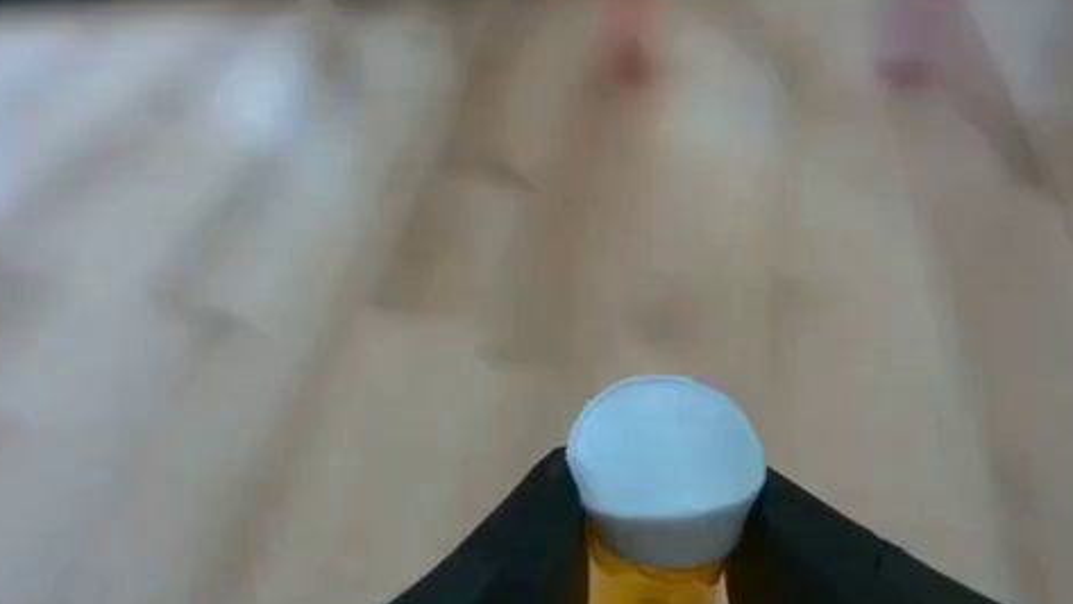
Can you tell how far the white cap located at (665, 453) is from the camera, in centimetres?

9.1 centimetres

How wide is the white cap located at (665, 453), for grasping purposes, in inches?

0.9 inches

